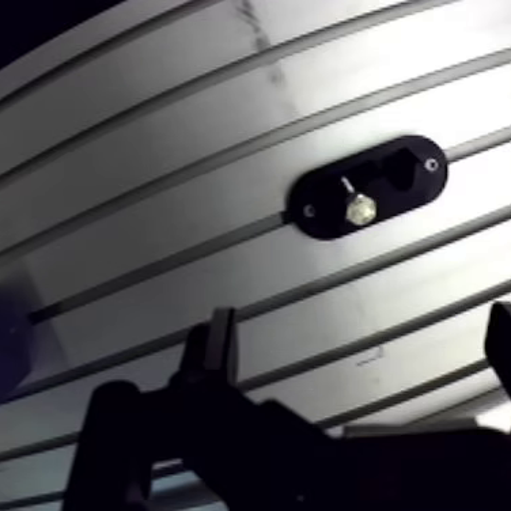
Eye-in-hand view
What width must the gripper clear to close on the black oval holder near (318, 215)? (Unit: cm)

Around 4 cm, I'd say.

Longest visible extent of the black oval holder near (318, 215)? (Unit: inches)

I'd say 4 in.

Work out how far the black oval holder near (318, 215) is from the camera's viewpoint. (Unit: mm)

That's 319 mm.

